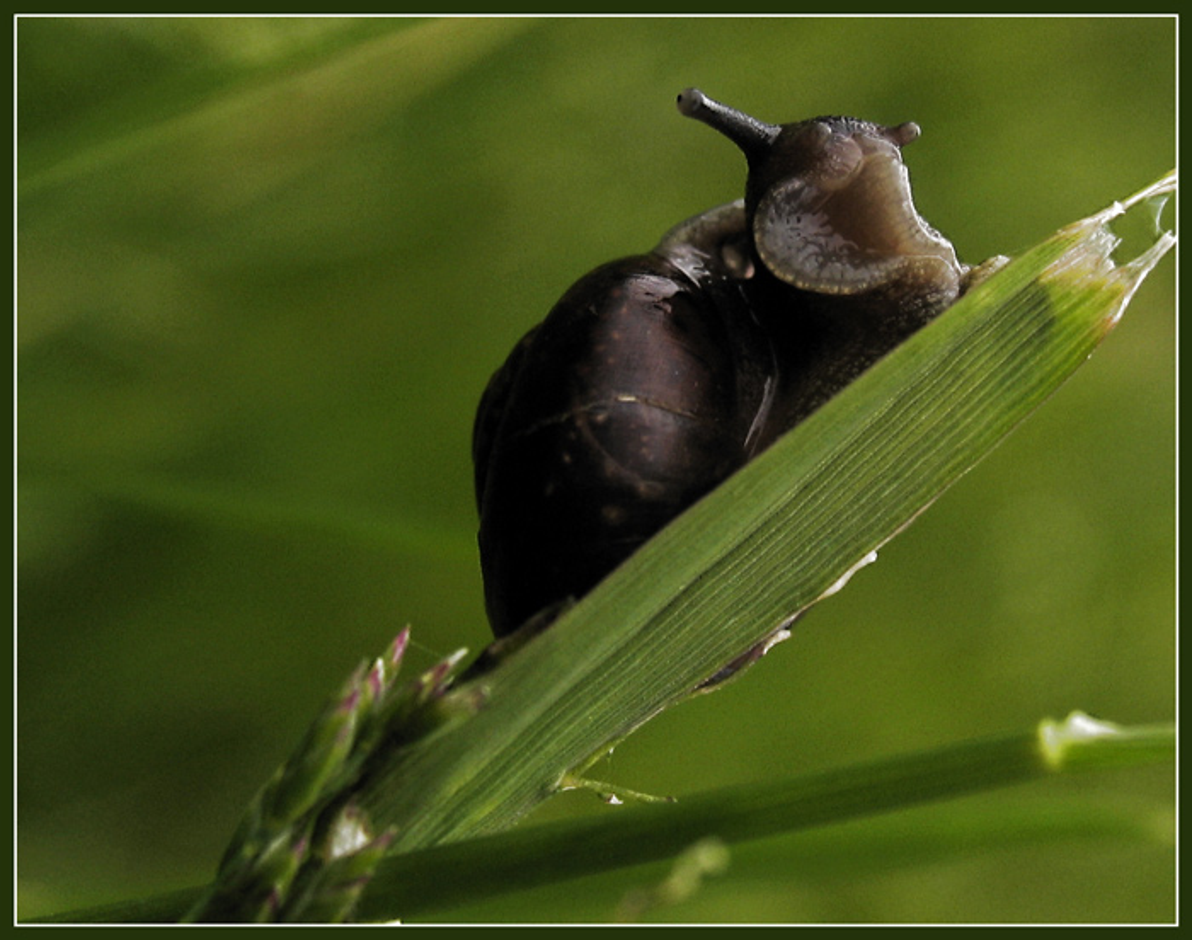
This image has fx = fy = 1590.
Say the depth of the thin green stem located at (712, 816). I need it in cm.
Around 6.4 cm.

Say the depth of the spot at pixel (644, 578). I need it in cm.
Around 7.1 cm.

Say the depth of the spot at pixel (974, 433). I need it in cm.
Around 7.8 cm.

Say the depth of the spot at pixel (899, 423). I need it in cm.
Around 7.7 cm.

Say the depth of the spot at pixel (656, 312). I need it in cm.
Around 9.2 cm.

